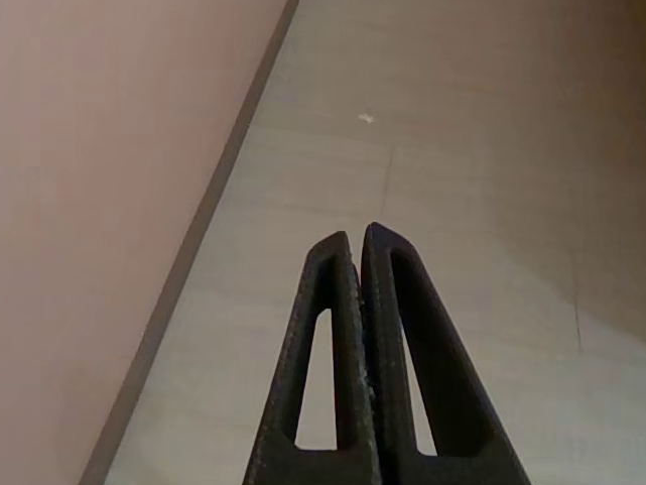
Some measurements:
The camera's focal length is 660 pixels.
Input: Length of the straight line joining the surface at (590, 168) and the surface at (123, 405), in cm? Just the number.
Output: 86.3
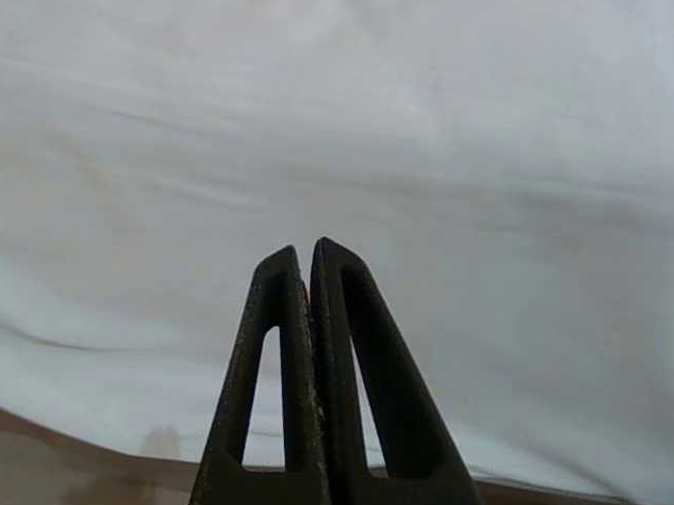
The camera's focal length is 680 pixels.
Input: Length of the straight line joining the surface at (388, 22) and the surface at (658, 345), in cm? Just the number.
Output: 22.3
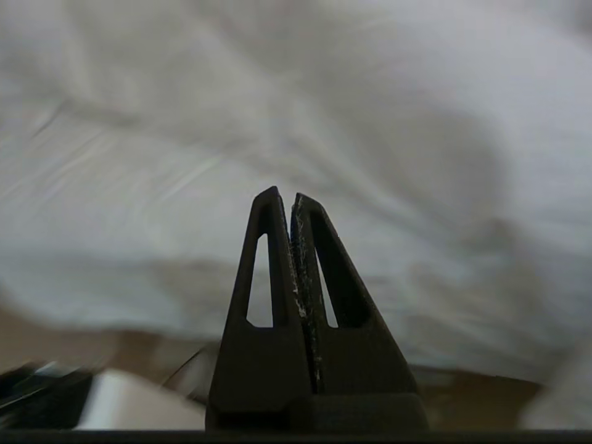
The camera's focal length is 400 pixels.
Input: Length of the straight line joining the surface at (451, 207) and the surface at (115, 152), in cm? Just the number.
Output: 59.6
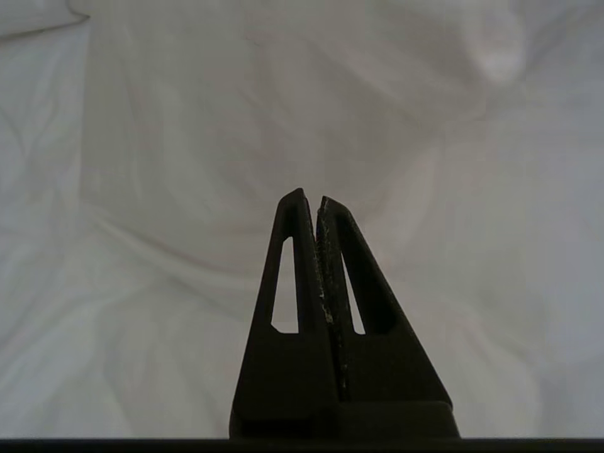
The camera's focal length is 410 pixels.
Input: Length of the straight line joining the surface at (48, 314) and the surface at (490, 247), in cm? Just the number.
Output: 33.9
